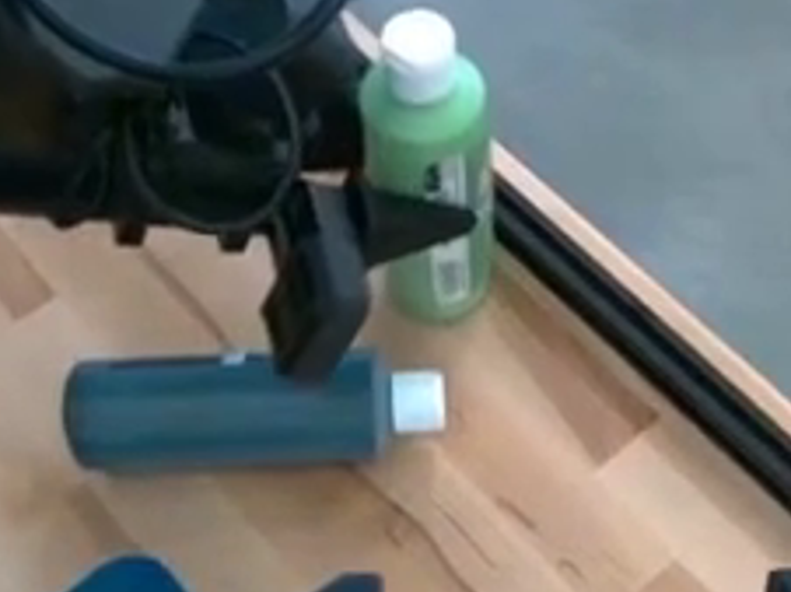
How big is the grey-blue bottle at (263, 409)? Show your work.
Actual span ≈ 16.1 cm
Endpoints: (64, 417), (442, 403)
Span in pixels = √((442 − 64)² + (417 − 403)²) = 378 px
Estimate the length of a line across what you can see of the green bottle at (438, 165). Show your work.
Actual span ≈ 5.0 cm
Endpoints: (365, 169), (487, 163)
Span in pixels = √((487 − 365)² + (169 − 163)²) = 122 px
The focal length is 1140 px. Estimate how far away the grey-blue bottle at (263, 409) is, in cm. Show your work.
Distance from the camera = focal length × actual span ÷ span in pixels = 1140 × 16.1 ÷ 378 = 48.6 cm
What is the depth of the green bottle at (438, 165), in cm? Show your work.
Distance from the camera = focal length × actual span ÷ span in pixels = 1140 × 5.0 ÷ 122 = 46.7 cm
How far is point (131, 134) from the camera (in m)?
0.384
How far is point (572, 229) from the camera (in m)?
0.567
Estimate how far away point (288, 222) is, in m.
0.431
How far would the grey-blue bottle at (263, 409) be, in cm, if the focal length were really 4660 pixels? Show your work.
Distance from the camera = focal length × actual span ÷ span in pixels = 4660 × 16.1 ÷ 378 = 198.5 cm
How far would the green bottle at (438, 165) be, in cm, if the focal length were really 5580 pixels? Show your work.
Distance from the camera = focal length × actual span ÷ span in pixels = 5580 × 5.0 ÷ 122 = 228.7 cm
